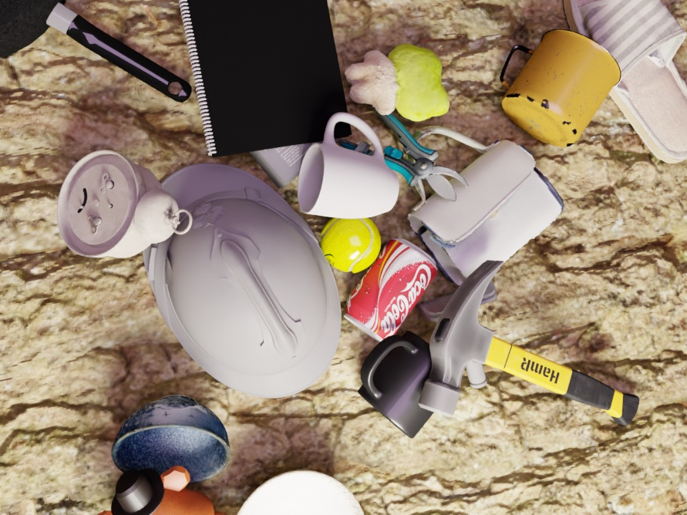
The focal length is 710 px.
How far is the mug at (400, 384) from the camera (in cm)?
76.0
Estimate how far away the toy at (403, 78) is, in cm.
78.6
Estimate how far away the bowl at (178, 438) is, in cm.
71.6
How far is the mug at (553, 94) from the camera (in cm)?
80.8
